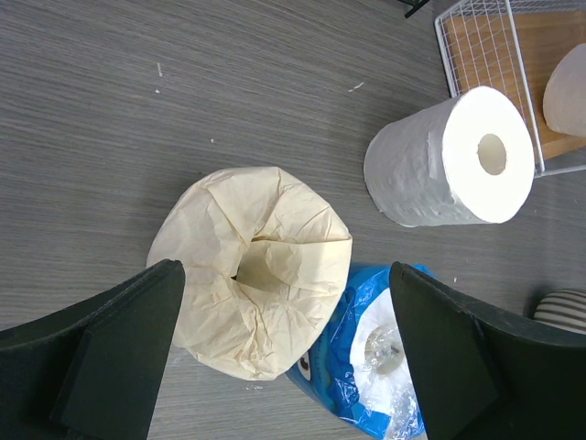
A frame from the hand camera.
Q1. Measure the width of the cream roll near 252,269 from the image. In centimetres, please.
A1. 10.4 centimetres

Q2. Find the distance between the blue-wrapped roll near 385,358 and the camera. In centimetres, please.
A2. 22.1 centimetres

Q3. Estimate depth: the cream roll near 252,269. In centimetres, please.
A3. 20.6 centimetres

